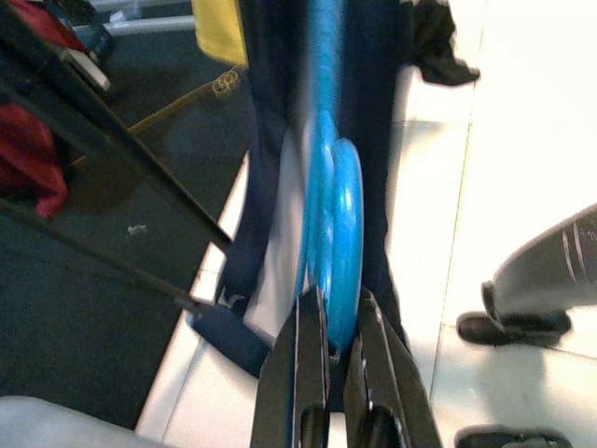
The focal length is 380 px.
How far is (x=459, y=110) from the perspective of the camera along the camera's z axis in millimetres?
1090

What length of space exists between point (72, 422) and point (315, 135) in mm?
682

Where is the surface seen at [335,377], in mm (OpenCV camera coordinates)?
(8, 37, 91)

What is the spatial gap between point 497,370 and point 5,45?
866mm

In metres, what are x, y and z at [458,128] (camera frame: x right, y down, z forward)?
(0.447, -0.270, 1.061)

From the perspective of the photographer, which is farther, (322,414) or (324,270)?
(324,270)

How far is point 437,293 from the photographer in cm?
86.3

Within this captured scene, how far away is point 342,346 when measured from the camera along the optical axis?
0.087 metres

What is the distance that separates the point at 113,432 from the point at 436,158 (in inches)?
37.28

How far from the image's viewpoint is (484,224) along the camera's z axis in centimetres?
90.8

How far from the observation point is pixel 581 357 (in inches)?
28.13

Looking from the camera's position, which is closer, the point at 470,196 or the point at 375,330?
the point at 375,330

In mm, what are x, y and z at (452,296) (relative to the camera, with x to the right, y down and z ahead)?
(344, 164, 849)

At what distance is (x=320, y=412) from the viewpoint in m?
0.069

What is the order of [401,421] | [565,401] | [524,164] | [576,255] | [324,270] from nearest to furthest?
[401,421] → [324,270] → [576,255] → [565,401] → [524,164]

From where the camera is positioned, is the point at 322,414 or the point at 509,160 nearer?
the point at 322,414

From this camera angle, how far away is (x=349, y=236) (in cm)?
9.1

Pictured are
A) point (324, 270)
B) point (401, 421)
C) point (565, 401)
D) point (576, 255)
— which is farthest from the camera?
point (565, 401)

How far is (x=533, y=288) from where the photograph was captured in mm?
446

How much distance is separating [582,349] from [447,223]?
14.62 inches

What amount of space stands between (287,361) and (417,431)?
0.028m

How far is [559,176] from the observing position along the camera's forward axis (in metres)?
0.913

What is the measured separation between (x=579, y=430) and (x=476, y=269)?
34.1 cm
